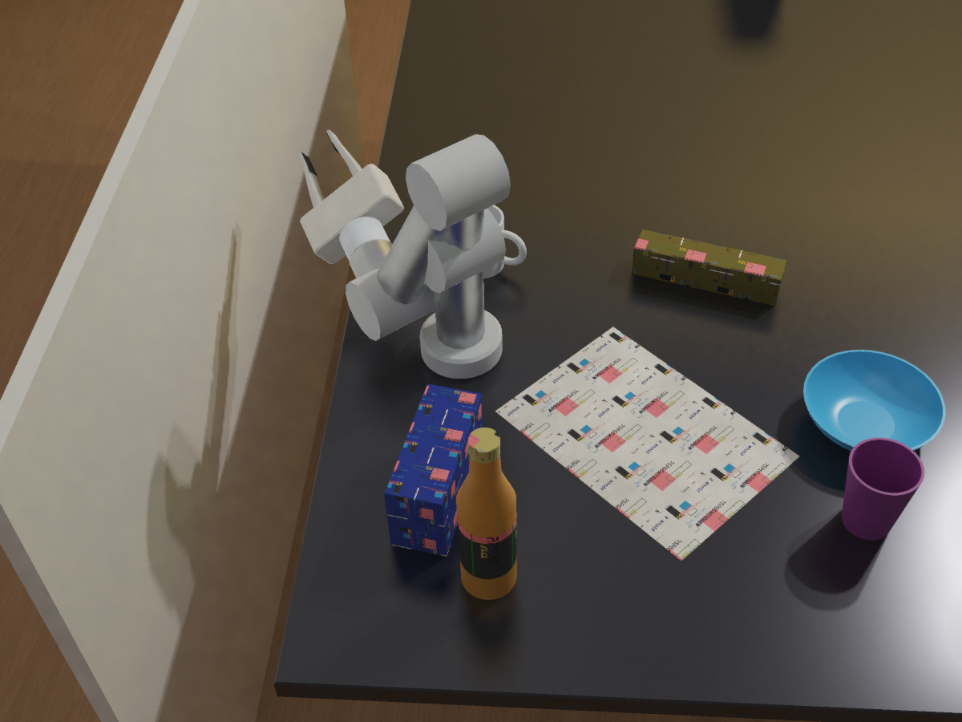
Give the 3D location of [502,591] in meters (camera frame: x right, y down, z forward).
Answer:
(0.023, 0.244, 1.231)

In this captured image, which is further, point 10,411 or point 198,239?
point 198,239

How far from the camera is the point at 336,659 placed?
1.192 meters

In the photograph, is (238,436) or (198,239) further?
(238,436)

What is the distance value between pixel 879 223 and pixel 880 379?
0.324 metres

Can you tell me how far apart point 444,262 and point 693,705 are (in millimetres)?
543

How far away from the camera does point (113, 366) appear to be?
3.919 feet

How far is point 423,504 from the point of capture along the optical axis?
1.214 metres

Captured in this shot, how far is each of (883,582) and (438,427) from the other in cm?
50.5

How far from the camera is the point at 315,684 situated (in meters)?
1.174

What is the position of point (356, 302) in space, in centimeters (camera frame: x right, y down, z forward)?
(-15.3, -7.1, 142.4)

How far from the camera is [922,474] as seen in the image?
1.215m

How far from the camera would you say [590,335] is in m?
1.503

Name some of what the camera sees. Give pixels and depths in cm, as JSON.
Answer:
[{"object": "box", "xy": [432, 470], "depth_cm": 123.7}, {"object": "cup", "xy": [882, 474], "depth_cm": 127.8}]

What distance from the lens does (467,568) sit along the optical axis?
3.964ft

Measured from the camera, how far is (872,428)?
1380 mm

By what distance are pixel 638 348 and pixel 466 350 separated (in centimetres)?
22.4

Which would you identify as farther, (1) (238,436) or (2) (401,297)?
(1) (238,436)
